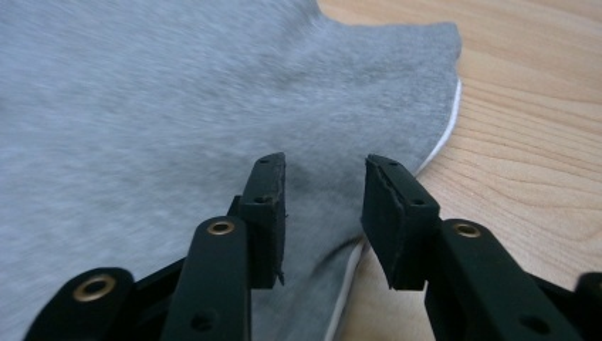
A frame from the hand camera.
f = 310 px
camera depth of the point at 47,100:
0.124 m
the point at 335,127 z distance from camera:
0.108 m
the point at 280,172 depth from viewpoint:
0.084 m
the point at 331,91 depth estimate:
0.121 m
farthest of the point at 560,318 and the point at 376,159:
The point at 376,159
